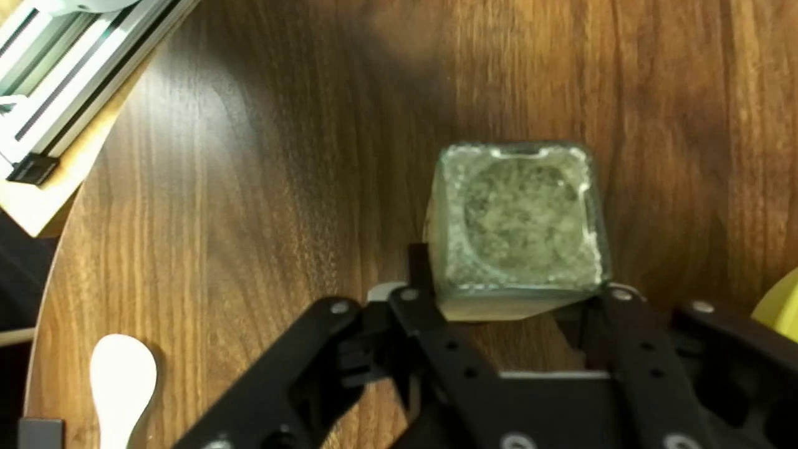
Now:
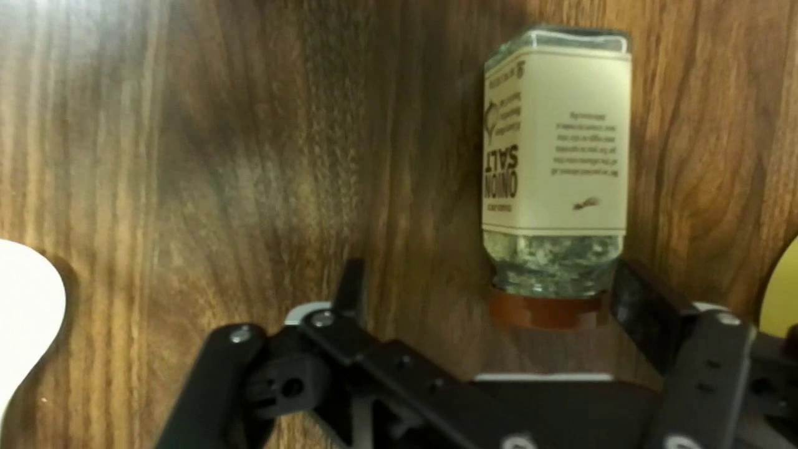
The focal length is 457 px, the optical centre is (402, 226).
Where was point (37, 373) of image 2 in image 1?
[145, 420]
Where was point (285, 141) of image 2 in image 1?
[284, 252]
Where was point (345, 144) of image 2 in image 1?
[325, 249]
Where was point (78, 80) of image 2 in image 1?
[159, 229]
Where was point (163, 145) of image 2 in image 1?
[209, 264]
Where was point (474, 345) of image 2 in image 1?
hidden
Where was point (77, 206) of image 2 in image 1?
[162, 309]
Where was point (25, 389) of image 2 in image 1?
[139, 429]
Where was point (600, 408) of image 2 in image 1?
on the gripper
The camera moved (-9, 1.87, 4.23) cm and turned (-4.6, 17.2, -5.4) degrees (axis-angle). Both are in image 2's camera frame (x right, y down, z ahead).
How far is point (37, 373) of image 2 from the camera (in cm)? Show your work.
In image 1: (145, 420)
Lens distortion: small
With the camera's turn undone = (145, 420) rotated by (4.6, -17.2, 5.4) degrees = (-88, 385)
Disparity in x = -88 - 37 = -125 px
Pixels from centre = -88 - 402 = -490 px
Depth = (focal length × move right - pixels from centre × move ahead) / disparity = (457 × (-9) - (-490) × 4.23) / (-125) = (-4113 - (-2072.7)) / (-125) = -2040.3 / (-125) = 16.3 cm
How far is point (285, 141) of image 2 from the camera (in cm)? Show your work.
In image 1: (284, 252)
Lens distortion: small
With the camera's turn undone = (284, 252) rotated by (4.6, -17.2, 5.4) degrees = (120, 196)
Disparity in x = 120 - 285 = -165 px
Pixels from centre = 120 - 402 = -282 px
Depth = (focal length × move right - pixels from centre × move ahead) / disparity = (457 × (-9) - (-282) × 4.23) / (-165) = (-4113 - (-1192.86)) / (-165) = -2920.14 / (-165) = 17.7 cm
